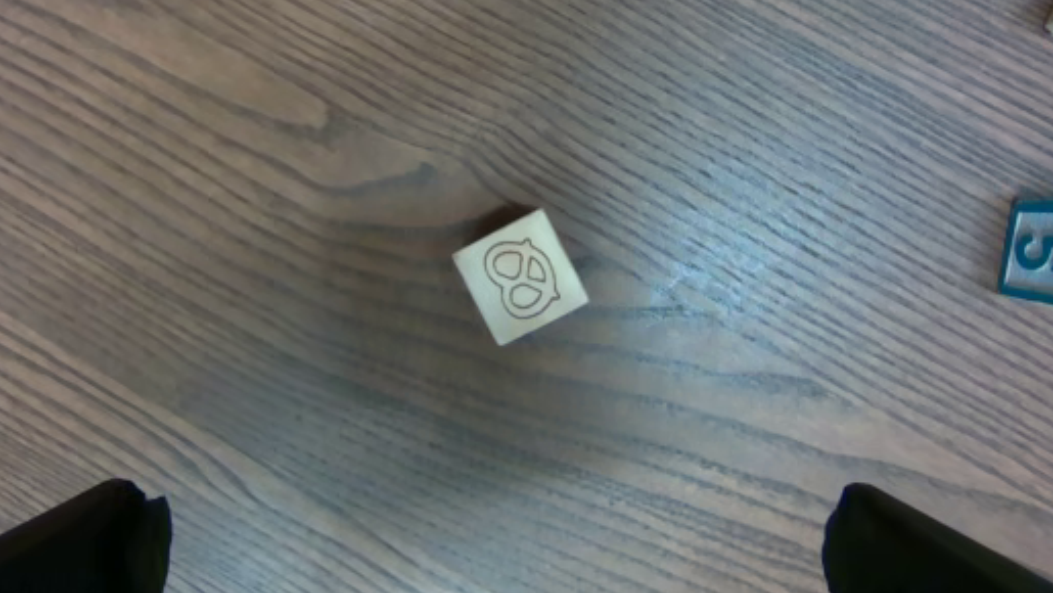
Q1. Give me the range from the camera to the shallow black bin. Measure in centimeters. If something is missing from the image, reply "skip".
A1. skip

